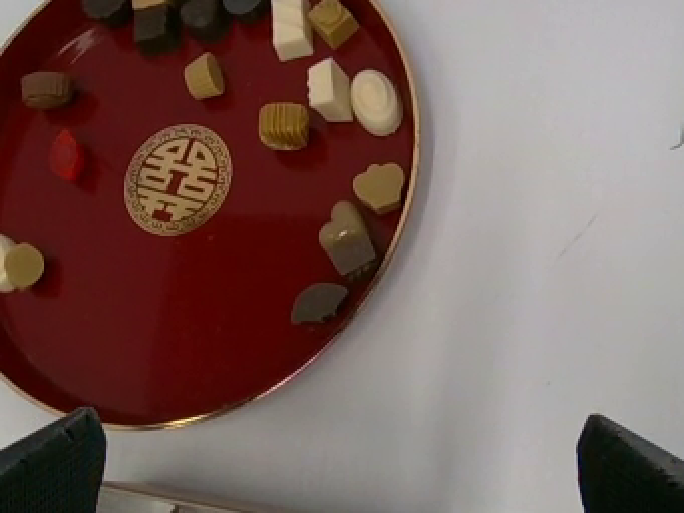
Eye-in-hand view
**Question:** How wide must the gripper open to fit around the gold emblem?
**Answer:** Around 0.070 metres

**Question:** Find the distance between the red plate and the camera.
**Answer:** Around 0.448 metres

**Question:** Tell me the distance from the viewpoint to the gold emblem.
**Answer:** Around 0.466 metres

